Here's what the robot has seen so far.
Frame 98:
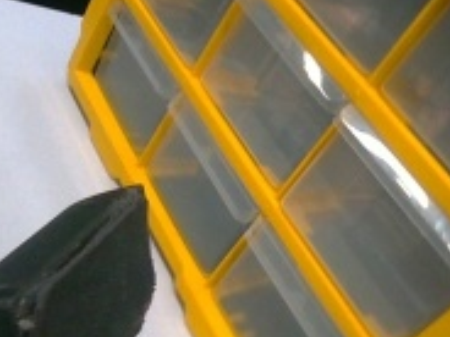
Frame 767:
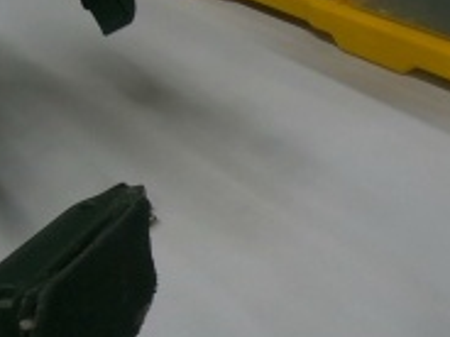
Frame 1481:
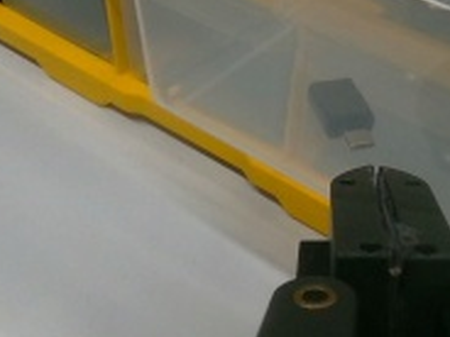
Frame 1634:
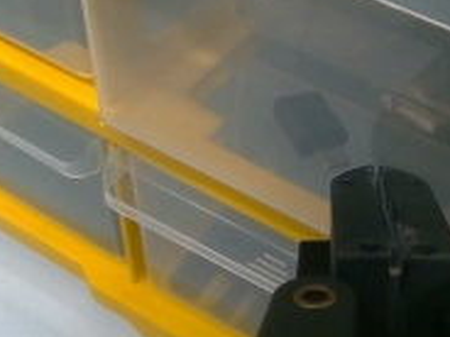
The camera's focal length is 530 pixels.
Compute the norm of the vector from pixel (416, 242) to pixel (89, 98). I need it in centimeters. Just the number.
11.1
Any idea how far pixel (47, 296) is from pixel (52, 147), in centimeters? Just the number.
9.7
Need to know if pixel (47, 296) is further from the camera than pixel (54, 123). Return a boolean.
true
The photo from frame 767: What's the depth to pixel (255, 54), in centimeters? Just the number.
34.3
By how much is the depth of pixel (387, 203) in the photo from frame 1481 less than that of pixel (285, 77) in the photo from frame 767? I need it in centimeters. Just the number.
22.6
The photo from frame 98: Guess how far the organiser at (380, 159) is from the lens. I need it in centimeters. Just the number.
27.5
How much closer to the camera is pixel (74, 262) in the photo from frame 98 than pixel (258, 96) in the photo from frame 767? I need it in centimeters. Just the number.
23.0
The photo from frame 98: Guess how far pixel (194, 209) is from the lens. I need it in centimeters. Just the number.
40.3
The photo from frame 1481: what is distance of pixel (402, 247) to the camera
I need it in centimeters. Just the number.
7.8
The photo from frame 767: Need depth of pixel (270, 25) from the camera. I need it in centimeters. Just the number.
37.7
